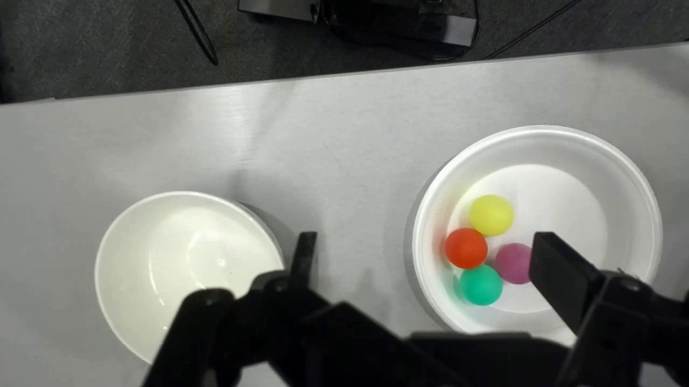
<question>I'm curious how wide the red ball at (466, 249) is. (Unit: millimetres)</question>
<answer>39 mm</answer>
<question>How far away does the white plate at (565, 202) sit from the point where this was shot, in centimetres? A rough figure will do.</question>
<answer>38 cm</answer>
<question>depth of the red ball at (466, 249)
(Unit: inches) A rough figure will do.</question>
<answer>14 in</answer>
